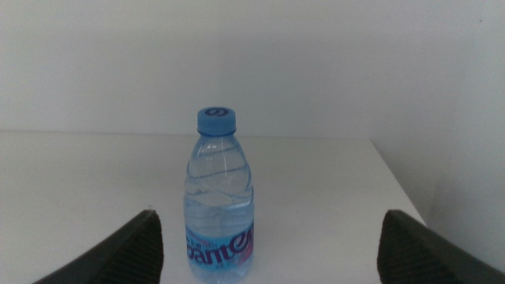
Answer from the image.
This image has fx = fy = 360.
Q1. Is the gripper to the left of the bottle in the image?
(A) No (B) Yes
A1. A

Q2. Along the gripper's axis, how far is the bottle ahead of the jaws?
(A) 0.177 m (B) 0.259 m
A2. A

